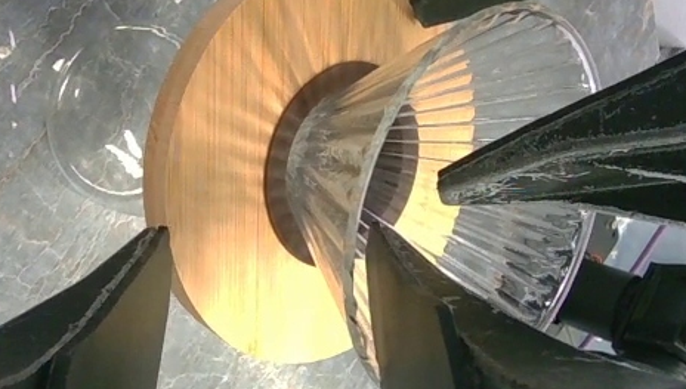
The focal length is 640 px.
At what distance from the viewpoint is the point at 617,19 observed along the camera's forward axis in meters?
0.595

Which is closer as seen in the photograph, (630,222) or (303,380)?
(303,380)

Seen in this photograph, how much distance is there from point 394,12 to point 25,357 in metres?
0.143

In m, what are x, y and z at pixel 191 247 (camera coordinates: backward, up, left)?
(-0.155, -0.013, 0.038)

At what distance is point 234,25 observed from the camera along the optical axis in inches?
5.92

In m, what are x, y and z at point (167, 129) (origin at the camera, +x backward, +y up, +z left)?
(-0.147, 0.015, 0.042)

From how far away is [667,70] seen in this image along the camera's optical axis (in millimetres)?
120

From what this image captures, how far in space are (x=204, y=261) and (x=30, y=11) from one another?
0.158 metres

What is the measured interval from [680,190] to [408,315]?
0.091 meters

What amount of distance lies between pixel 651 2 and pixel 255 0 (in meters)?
0.591

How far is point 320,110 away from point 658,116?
7.7cm

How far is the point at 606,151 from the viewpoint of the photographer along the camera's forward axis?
13.4 centimetres

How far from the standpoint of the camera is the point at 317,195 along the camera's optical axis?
0.147 metres

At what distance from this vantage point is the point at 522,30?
162 millimetres

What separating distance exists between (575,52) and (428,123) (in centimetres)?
5.6

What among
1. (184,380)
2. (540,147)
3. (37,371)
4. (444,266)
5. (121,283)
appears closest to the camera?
(37,371)

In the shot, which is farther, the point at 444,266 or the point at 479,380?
the point at 444,266

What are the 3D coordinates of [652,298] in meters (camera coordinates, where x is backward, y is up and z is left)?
(-0.538, -0.081, -0.243)

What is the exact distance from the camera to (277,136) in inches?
6.51

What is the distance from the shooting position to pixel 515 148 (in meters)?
0.145

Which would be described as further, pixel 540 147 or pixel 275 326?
pixel 275 326

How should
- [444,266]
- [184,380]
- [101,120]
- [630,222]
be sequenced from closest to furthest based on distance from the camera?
[444,266] < [101,120] < [184,380] < [630,222]

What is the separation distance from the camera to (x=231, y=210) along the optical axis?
0.161 m
